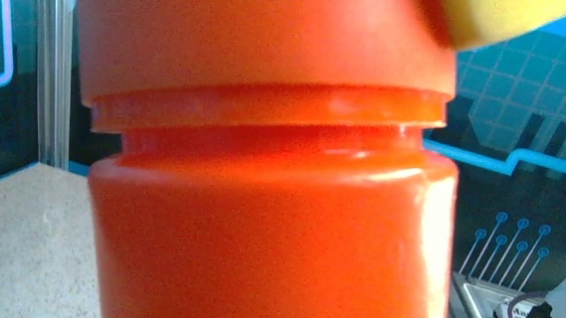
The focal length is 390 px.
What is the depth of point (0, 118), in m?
0.61
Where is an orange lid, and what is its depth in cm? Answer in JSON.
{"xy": [162, 27], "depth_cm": 4.3}
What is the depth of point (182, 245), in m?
0.05
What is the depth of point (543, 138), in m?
0.59
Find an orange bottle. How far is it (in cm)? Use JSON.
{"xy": [273, 206], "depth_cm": 4.5}
